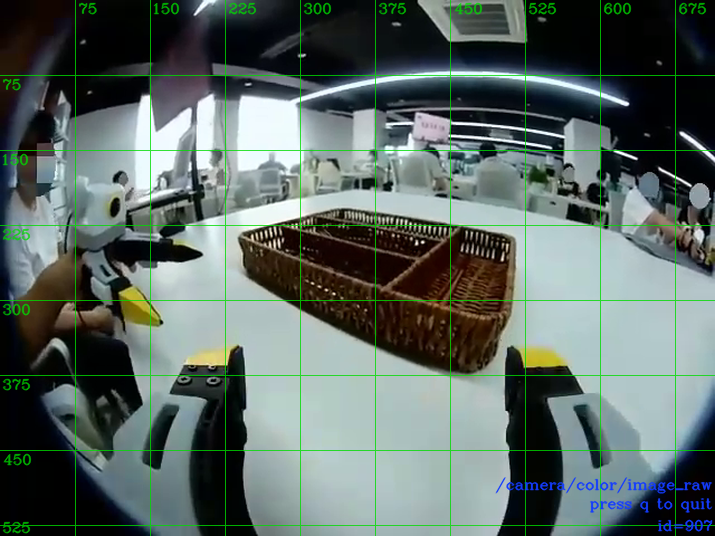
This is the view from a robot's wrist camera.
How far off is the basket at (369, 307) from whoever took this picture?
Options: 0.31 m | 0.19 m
0.19 m

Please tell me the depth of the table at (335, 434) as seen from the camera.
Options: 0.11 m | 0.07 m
0.11 m

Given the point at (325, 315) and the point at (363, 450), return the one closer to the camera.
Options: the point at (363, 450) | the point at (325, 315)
the point at (363, 450)

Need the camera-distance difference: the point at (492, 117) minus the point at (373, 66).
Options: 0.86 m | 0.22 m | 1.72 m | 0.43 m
0.86 m

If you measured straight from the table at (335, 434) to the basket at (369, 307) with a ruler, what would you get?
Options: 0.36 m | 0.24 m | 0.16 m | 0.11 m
0.11 m

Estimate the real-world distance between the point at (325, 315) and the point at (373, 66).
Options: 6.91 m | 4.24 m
4.24 m

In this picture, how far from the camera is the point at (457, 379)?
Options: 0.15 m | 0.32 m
0.15 m

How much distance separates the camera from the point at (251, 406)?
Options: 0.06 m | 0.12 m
0.12 m

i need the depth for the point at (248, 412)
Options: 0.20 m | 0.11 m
0.11 m

